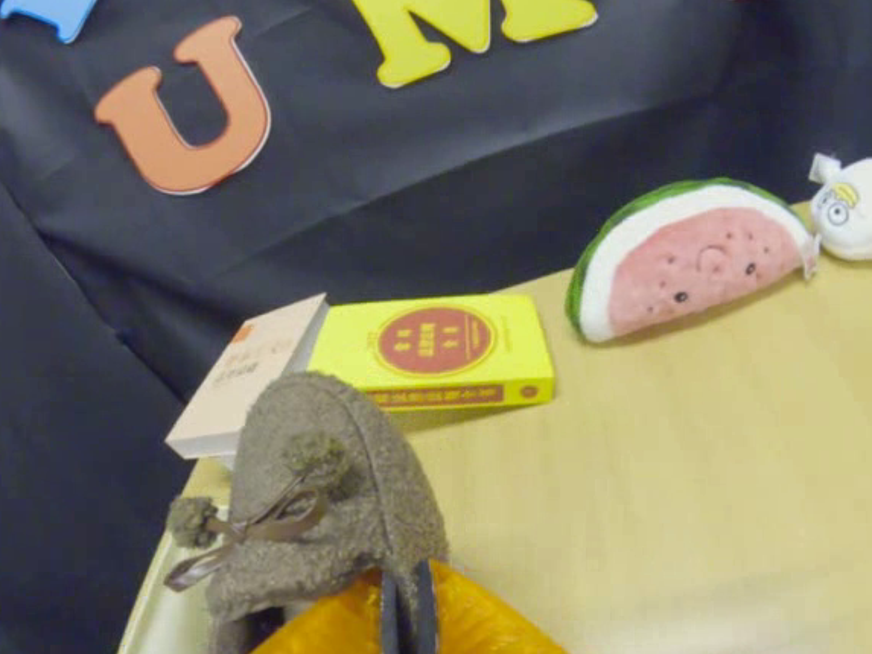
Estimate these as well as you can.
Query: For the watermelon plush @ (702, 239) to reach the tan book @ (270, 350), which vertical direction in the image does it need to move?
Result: Down
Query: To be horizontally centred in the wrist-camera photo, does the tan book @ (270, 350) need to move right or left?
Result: Right
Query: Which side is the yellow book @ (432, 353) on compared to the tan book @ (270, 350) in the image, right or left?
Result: Right
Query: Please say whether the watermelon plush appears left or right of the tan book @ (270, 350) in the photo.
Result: Right
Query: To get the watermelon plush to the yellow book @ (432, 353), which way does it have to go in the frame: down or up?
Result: Down
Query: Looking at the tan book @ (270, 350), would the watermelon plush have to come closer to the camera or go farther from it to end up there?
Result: Farther
